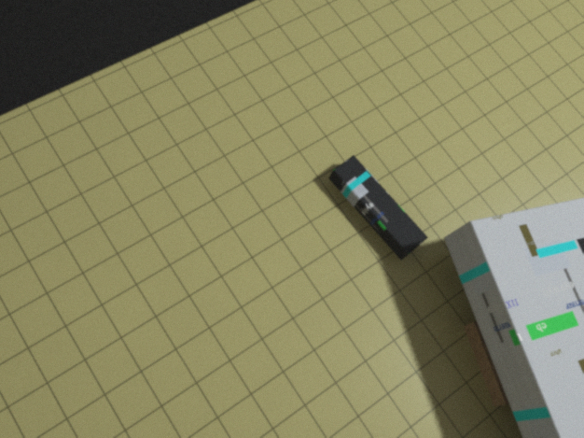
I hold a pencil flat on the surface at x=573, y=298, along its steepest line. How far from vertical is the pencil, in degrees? ~80 degrees
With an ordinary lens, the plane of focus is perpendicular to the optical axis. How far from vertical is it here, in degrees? ~68 degrees
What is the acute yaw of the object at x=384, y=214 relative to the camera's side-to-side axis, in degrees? ~49 degrees
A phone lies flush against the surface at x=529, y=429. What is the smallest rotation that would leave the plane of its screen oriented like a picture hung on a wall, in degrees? ~10 degrees
